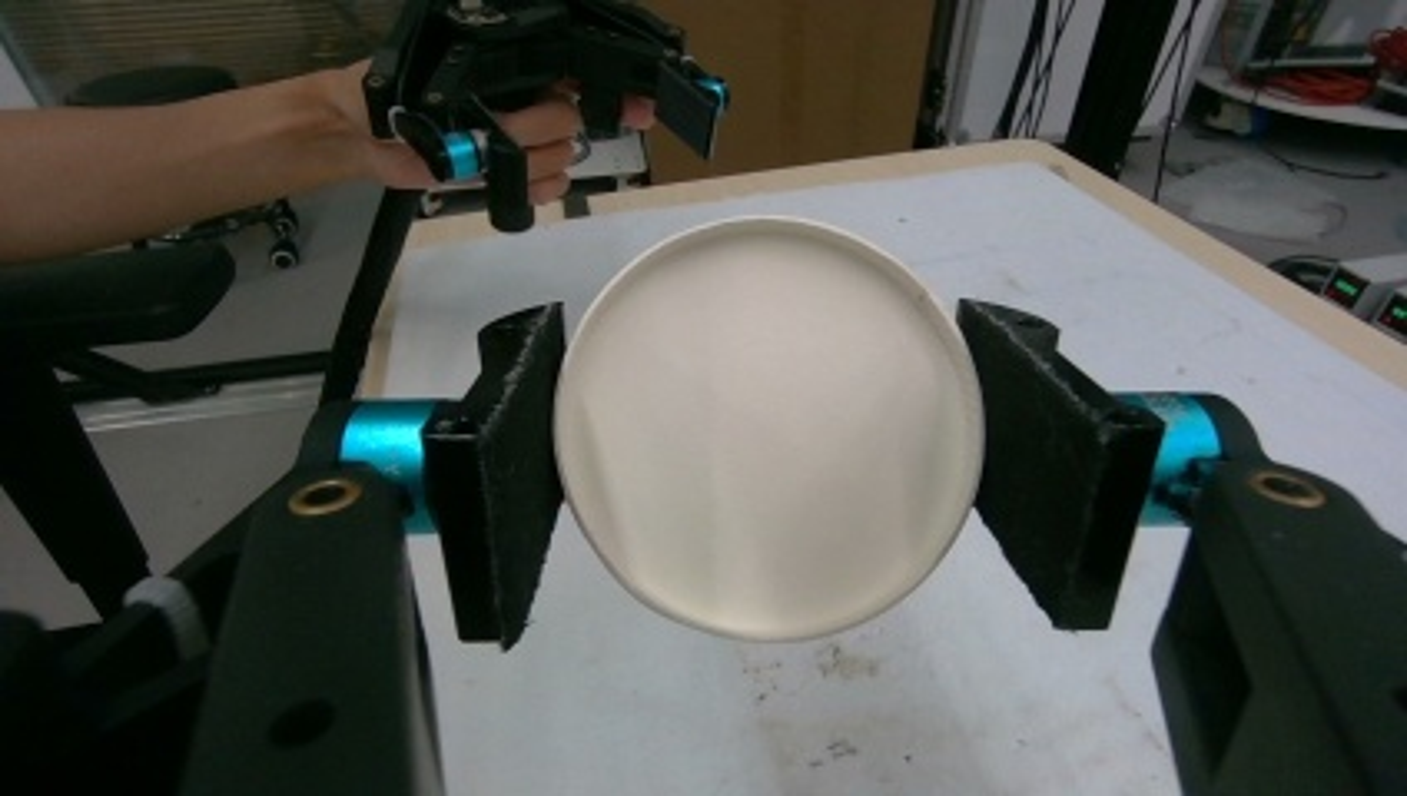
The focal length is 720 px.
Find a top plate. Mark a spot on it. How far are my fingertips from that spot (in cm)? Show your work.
Where the fingertips would meet: pixel (760, 439), depth ≈ 11.2 cm
Top plate: pixel (768, 402), depth ≈ 9.1 cm
Forward = object depth - fingertip depth = 9.1 - 11.2 = -2.1 cm
Right of the fingertips ≈ -0.1 cm
Down from the fingertips ≈ -0.6 cm
Total distance = √(forward² + right² + down²) = √((-2.1)² + (-0.1)² + (-0.6)²) = 2.2 cm
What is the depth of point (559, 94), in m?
0.32
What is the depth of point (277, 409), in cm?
137.9
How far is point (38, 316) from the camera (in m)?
0.39
